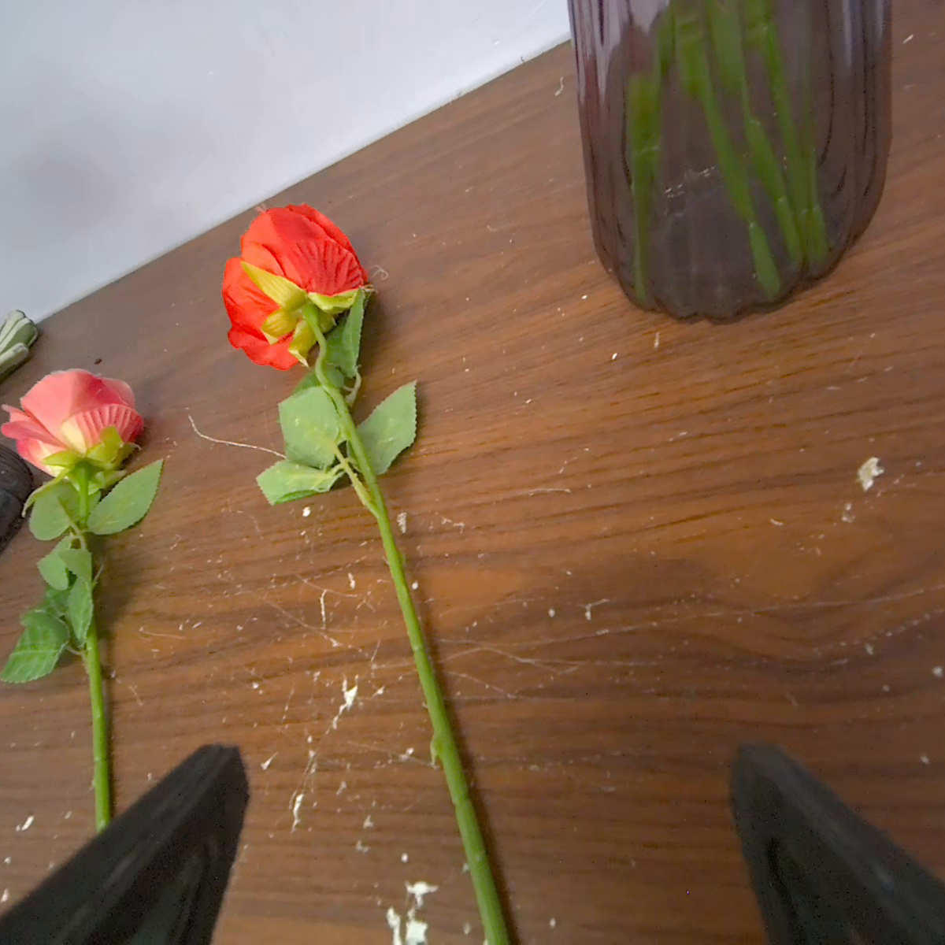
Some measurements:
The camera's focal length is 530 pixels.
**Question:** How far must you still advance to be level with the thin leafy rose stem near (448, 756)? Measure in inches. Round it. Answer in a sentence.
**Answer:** Along the tool axis, the thin leafy rose stem near (448, 756) sits beyond the tool tip by 2 inches.

